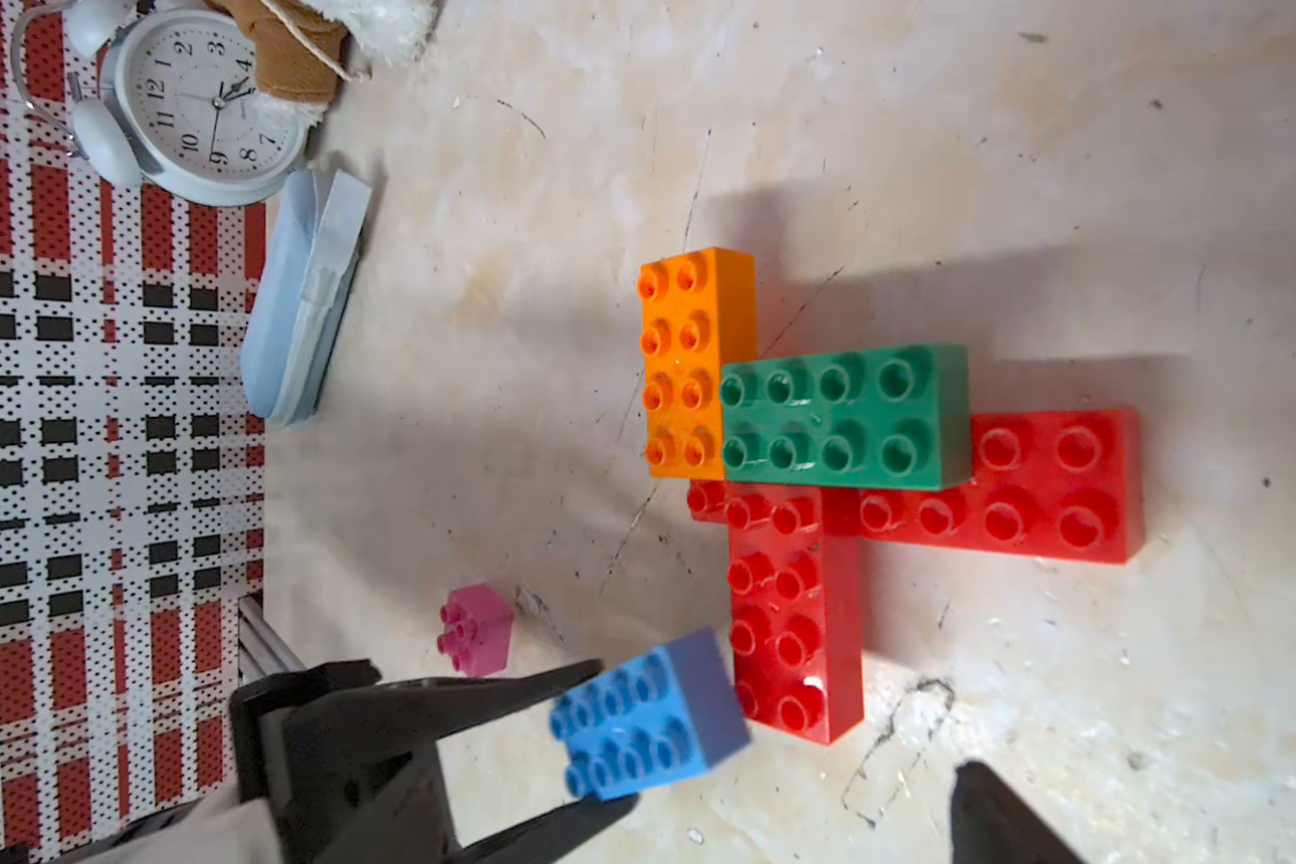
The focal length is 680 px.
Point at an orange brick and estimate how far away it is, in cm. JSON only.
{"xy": [694, 291], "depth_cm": 19.7}
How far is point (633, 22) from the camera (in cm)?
26.8
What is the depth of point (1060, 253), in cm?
16.9
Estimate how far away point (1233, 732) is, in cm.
14.9
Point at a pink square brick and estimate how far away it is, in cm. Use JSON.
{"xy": [473, 643], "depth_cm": 33.2}
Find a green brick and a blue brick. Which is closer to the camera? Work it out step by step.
Green brick: at (849, 417), depth ≈ 16.4 cm
Blue brick: at (648, 726), depth ≈ 18.5 cm
Depths: 16.4 < 18.5
Answer: green brick
